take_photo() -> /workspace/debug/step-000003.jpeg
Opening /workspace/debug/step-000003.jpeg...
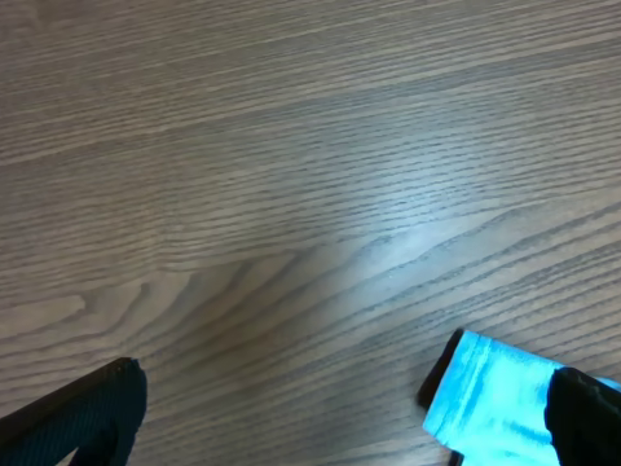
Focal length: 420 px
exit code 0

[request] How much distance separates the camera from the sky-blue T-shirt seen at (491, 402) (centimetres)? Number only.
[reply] 21.7
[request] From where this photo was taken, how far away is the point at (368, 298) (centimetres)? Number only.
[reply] 24.8
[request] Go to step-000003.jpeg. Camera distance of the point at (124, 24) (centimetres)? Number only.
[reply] 27.4
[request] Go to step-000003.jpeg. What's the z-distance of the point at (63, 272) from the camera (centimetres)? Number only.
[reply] 26.5
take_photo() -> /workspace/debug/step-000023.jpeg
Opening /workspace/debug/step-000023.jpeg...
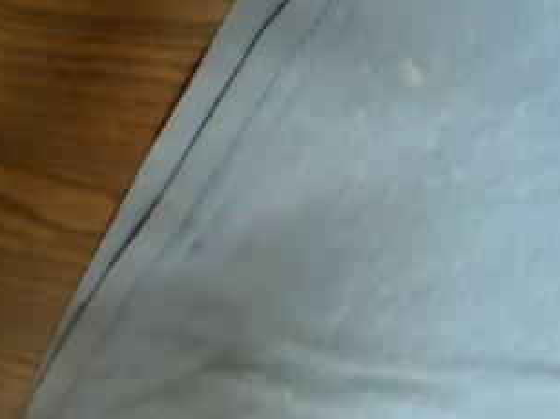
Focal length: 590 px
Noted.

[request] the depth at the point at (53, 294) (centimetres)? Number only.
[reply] 15.8
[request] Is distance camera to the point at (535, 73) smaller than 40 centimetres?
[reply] Yes
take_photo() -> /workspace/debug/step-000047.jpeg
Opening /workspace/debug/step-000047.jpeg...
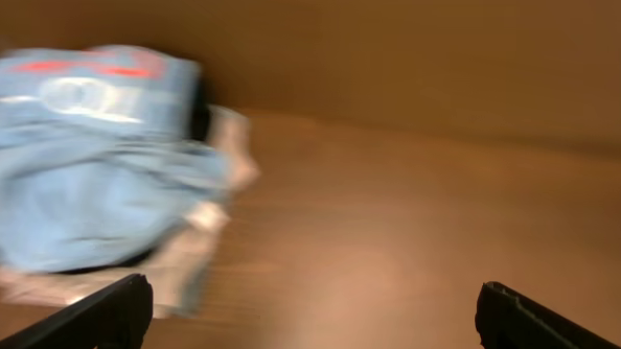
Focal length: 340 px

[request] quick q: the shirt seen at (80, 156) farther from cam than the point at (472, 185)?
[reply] No
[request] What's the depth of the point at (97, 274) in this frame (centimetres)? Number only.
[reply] 38.2
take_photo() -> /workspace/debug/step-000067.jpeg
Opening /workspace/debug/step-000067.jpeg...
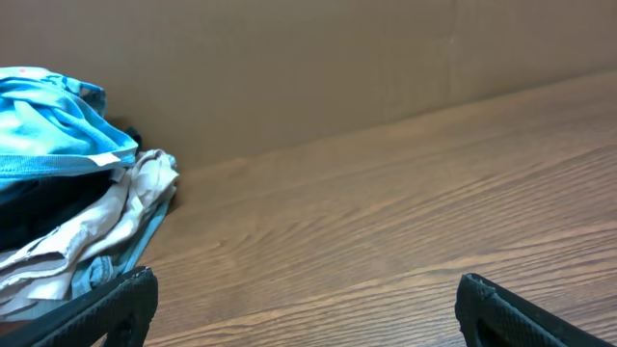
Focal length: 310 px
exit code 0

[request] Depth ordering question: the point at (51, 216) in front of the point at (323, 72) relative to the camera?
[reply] Yes
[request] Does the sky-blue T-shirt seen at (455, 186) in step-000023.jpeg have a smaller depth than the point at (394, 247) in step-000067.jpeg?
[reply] Yes
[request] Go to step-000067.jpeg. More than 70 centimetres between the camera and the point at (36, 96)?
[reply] No
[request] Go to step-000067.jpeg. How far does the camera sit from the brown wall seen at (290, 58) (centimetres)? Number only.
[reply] 53.8
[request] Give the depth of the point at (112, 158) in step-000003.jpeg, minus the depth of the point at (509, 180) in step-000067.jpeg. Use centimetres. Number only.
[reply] -12.9
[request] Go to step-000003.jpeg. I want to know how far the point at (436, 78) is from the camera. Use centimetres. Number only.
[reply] 25.4
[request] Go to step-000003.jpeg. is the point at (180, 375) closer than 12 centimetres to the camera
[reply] No
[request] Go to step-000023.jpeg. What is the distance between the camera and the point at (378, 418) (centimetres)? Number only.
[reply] 18.1
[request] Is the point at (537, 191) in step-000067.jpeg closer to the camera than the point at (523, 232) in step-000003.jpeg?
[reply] No
